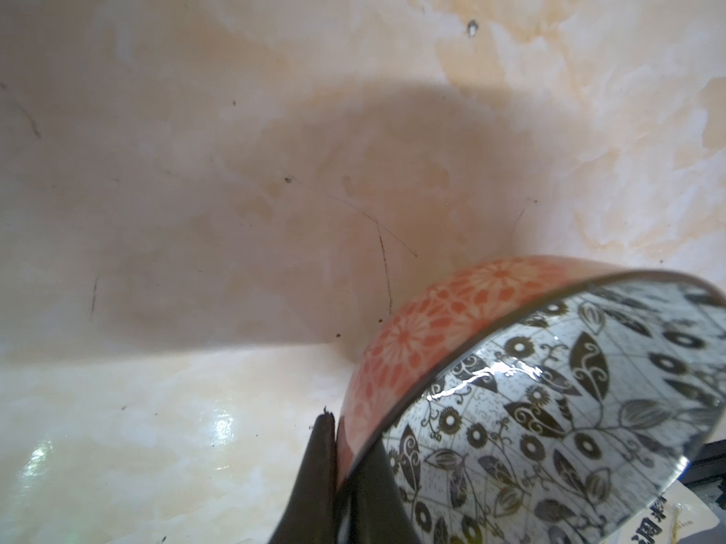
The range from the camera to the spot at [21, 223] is 0.075 metres.
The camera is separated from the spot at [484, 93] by 0.096 metres.
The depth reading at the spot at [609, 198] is 0.129 metres.
